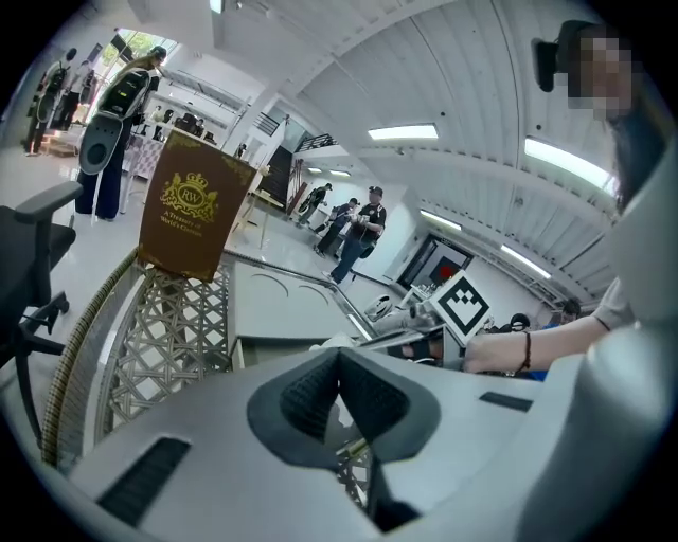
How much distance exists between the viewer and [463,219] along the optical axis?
10.514 feet

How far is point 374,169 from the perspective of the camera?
12.223 ft

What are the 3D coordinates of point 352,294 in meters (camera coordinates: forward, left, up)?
(2.940, -0.275, -0.469)

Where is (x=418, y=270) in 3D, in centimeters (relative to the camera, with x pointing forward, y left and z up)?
(537.6, -292.8, -2.6)

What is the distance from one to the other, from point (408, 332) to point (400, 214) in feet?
14.41

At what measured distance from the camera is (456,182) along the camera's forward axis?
7.871 feet

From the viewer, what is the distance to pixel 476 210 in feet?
8.72

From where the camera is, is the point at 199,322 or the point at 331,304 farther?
the point at 331,304

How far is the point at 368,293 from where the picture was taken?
3.52 meters

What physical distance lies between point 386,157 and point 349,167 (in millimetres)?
1890

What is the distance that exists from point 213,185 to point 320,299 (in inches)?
12.04

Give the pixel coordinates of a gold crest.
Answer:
[191, 205]

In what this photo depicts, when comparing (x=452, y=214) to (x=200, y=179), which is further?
(x=452, y=214)

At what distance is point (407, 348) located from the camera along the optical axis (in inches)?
6.42

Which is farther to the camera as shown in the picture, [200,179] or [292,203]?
[292,203]

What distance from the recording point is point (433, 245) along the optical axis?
5007mm

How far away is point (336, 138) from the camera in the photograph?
9.816 feet

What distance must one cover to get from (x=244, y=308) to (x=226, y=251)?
0.27 m
